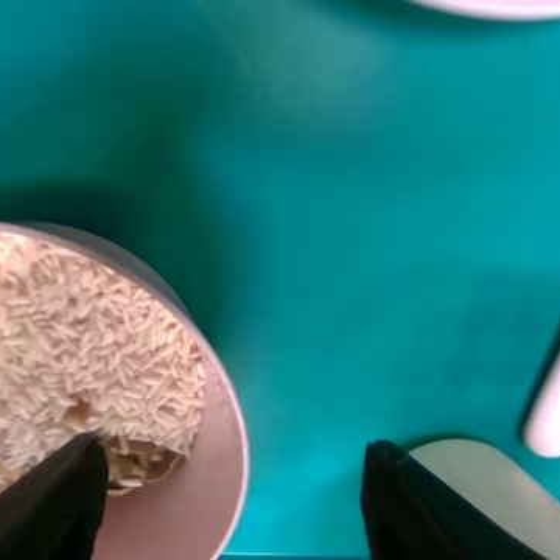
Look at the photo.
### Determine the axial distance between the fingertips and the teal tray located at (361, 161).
78 millimetres

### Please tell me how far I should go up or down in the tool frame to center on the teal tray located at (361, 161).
up 39 millimetres

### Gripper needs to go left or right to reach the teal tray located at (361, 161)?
right

